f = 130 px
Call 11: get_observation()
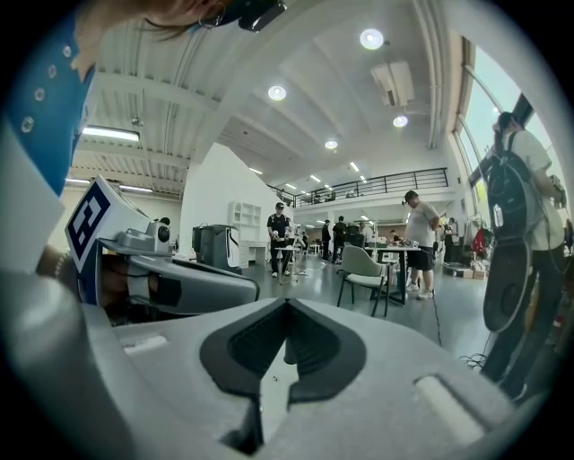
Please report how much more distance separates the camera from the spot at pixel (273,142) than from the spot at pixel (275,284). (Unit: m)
3.48
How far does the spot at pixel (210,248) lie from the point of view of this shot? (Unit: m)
2.25
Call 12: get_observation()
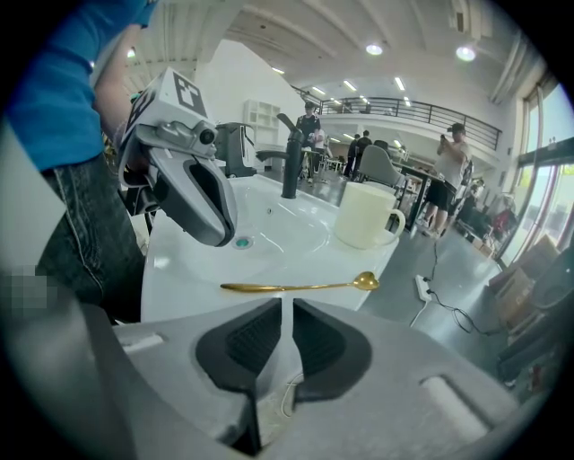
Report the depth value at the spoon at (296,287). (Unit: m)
0.14
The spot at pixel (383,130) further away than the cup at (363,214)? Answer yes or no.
yes
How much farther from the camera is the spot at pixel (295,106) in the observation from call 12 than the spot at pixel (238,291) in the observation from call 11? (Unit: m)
3.28
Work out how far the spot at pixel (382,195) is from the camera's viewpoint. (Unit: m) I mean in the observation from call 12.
0.16
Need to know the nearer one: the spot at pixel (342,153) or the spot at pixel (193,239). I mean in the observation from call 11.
spot at pixel (193,239)
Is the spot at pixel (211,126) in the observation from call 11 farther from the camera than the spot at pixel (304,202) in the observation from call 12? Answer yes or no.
yes
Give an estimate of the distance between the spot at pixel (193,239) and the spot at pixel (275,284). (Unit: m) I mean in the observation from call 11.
1.93
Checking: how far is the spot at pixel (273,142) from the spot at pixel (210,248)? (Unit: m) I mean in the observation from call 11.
5.92
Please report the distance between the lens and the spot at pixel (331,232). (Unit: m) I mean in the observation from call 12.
0.25
